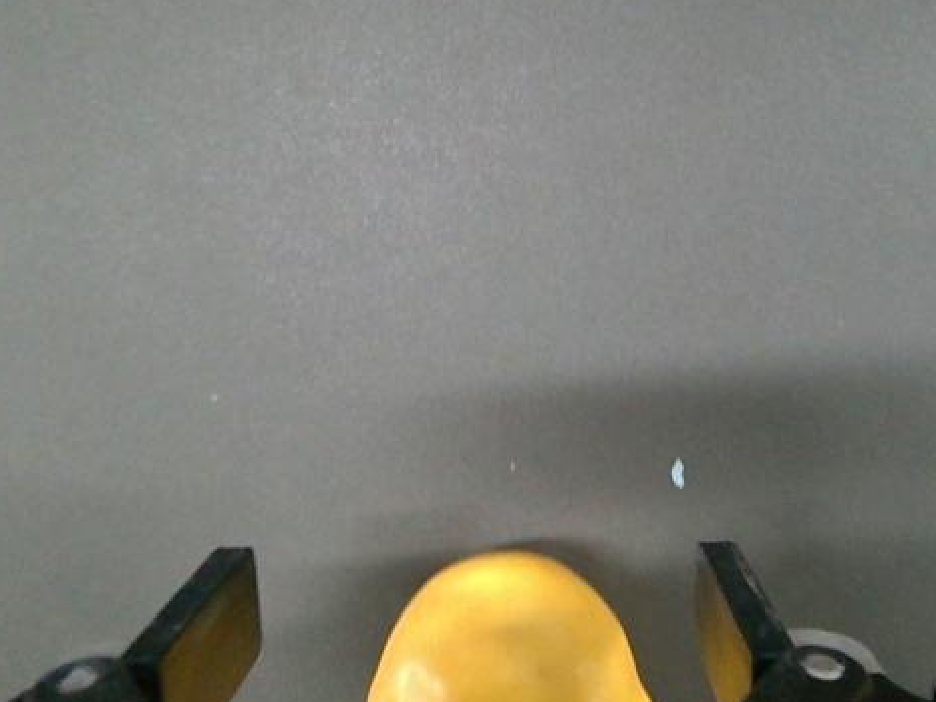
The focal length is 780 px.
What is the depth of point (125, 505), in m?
0.214
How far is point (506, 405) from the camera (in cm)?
21.0
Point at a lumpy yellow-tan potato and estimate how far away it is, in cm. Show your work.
Pixel: (520, 672)
Endpoints: (379, 664), (637, 664)
Apparent size = 637 - 379 = 258 px
True size ≈ 6.0 cm
Distance from the camera = focal length · true size / apparent size = 780 · 6.0 / 258 = 18.1 cm
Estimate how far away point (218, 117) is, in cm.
21.1
